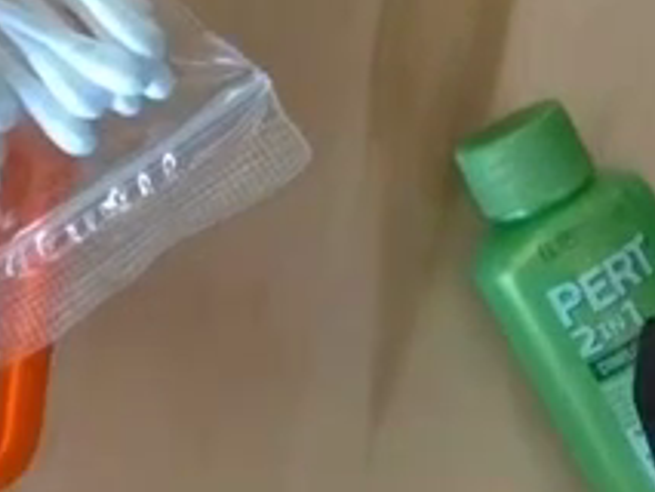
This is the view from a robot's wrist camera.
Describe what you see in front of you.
A light brown, wood-like surface fills most of the view. On the left, a clear plastic bag with white cotton swabs overlaps a shiny orange object, and on the right lies a green bottle with a green cap. A dark shape cuts into the right edge of the view, covering part of the bottle.
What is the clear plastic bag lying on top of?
The clear plastic bag is lying partly over a shiny orange object.
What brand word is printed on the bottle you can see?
PERT
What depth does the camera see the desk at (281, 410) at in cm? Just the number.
20.4
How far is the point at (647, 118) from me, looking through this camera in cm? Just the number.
23.2
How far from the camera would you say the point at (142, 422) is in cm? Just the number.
19.5
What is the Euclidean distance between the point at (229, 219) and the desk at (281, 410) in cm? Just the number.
4.0
